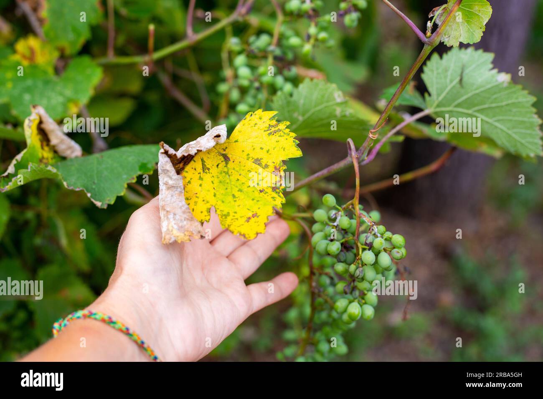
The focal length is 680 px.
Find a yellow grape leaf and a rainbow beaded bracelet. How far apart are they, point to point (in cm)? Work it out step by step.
Yellow grape leaf: pixel (242, 175), depth: about 42.0 cm
Rainbow beaded bracelet: pixel (107, 321), depth: about 38.3 cm
Gap across the image: about 11.2 cm
Depth gap = 42.0 - 38.3 = 3.7 cm
Total distance = sqrt(gap across the image^2 + depth gap^2) = sqrt(11.2^2 + 3.7^2) = 11.8 cm
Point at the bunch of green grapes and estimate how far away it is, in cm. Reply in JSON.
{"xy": [344, 276], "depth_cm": 43.9}
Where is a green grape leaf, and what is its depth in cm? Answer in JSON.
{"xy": [107, 171], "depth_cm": 46.0}
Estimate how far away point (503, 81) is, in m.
0.465
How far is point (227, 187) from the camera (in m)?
0.419
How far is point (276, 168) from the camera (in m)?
0.415
